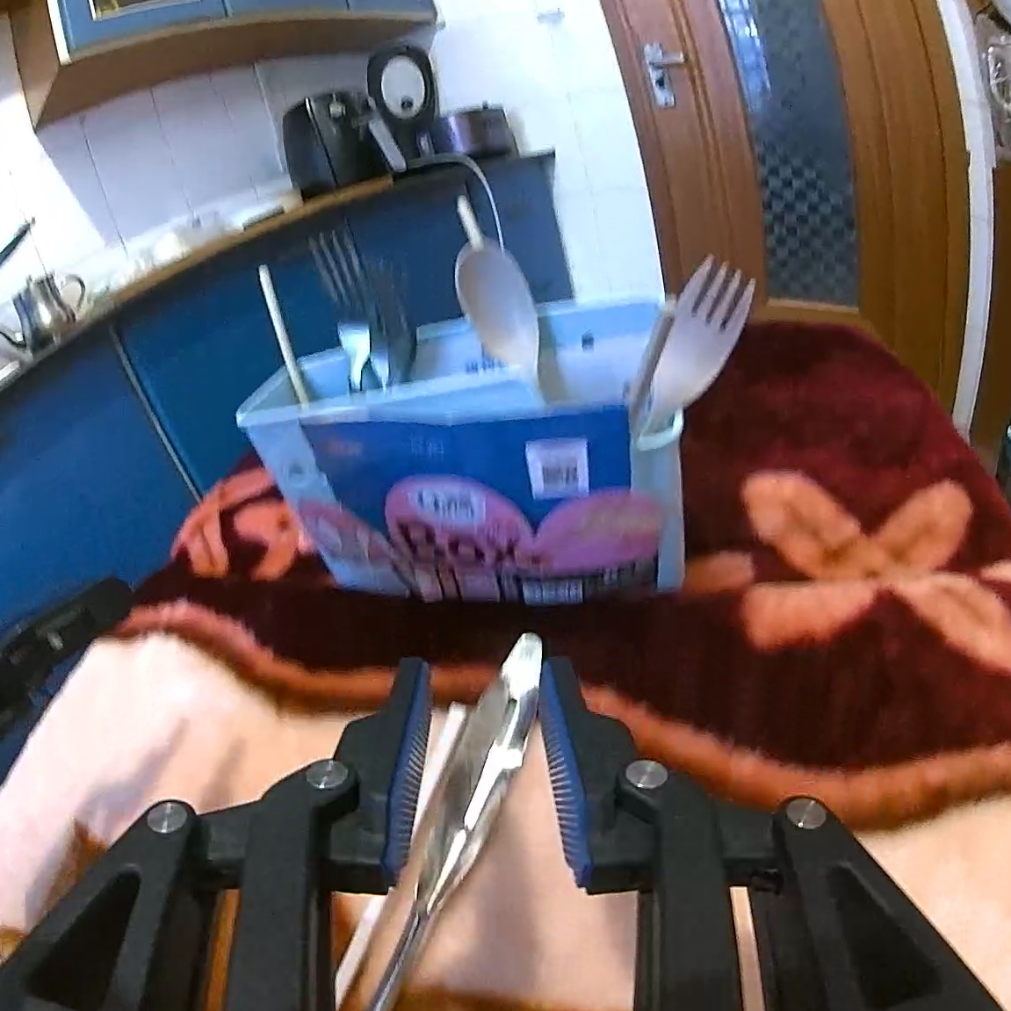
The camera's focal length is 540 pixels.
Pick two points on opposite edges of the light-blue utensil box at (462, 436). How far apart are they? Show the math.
Physical size ≈ 12.9 cm
Endpoints: (445, 321), (486, 599)
Apparent size = √((486 - 445)² + (599 - 321)²) = 281 px
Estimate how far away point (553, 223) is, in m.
1.341
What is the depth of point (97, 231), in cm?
81.7
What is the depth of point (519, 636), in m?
0.228
